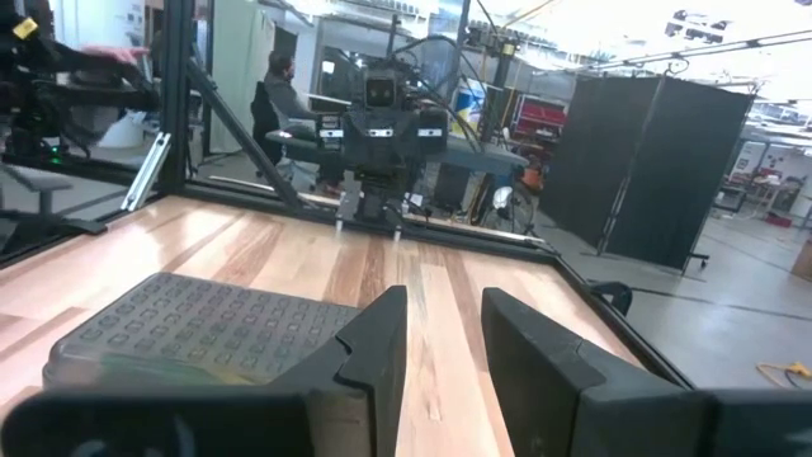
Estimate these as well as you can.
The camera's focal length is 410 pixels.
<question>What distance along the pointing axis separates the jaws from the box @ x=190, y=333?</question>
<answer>14.9 cm</answer>
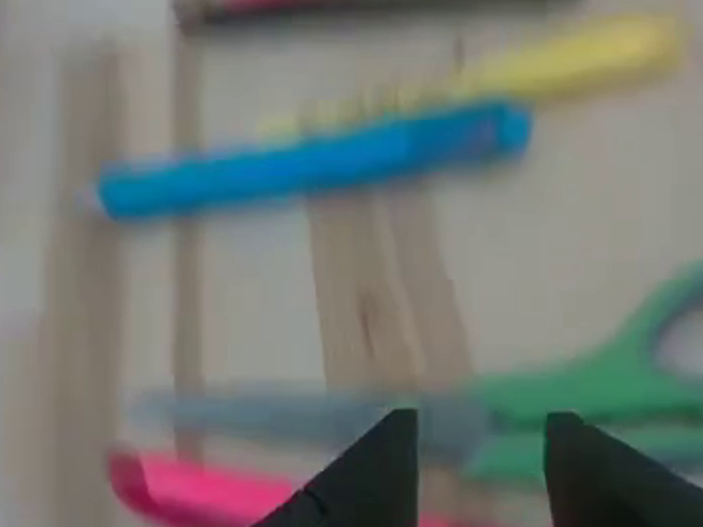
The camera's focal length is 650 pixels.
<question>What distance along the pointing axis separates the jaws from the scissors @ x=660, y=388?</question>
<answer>4.2 cm</answer>
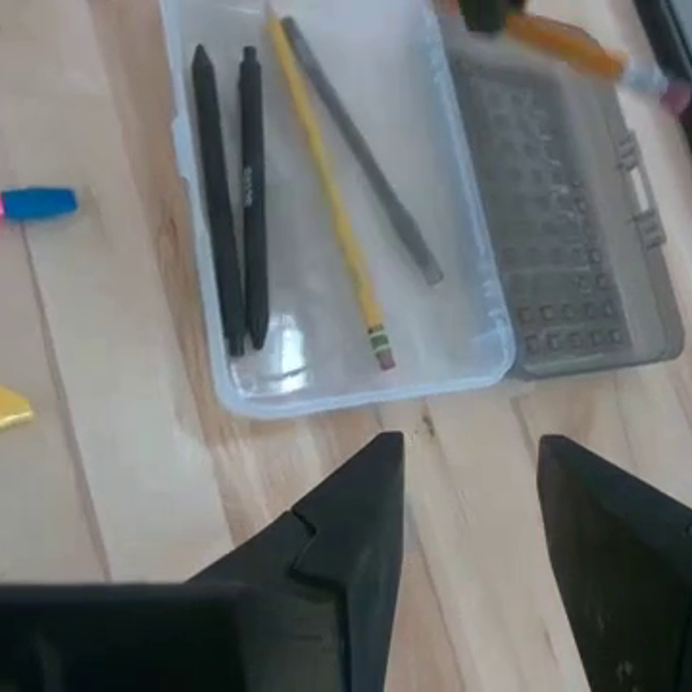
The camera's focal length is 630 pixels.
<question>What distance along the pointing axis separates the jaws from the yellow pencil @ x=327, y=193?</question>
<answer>20.7 cm</answer>
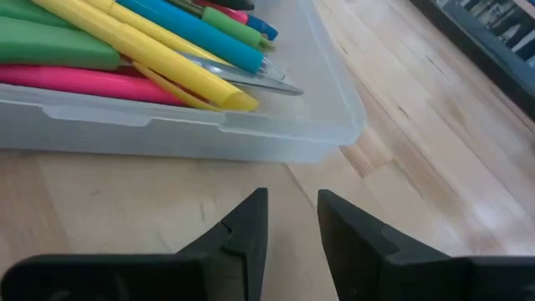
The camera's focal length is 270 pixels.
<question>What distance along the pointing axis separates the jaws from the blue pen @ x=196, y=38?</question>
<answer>3.2 cm</answer>
